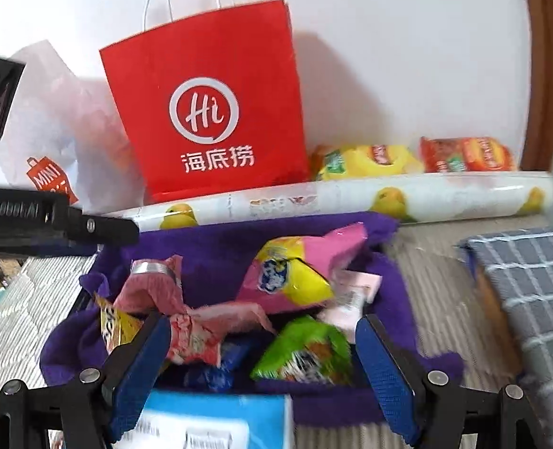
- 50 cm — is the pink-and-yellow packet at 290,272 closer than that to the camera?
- Yes.
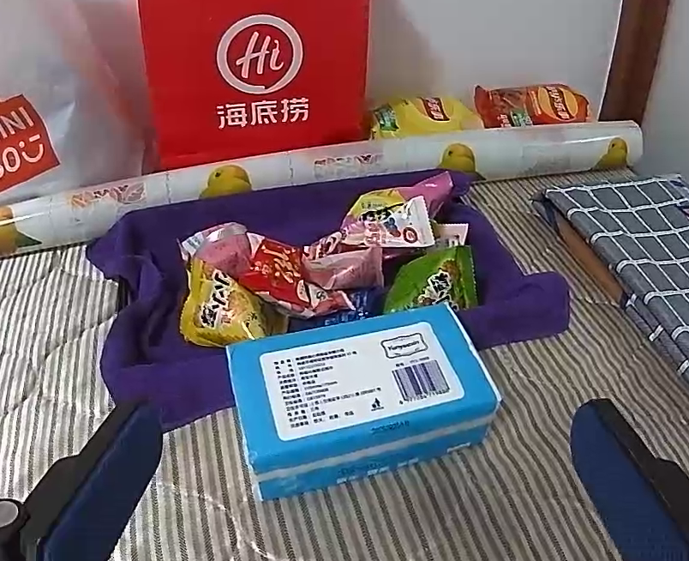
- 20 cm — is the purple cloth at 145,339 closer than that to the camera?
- No.
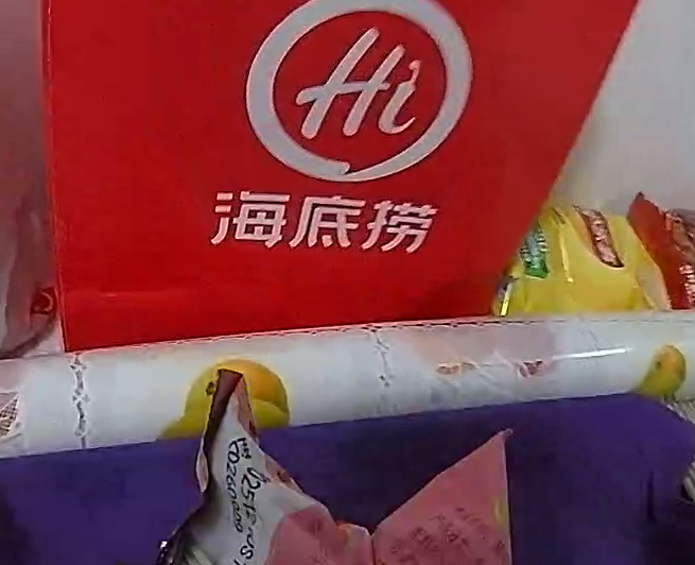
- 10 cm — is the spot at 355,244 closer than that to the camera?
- No.
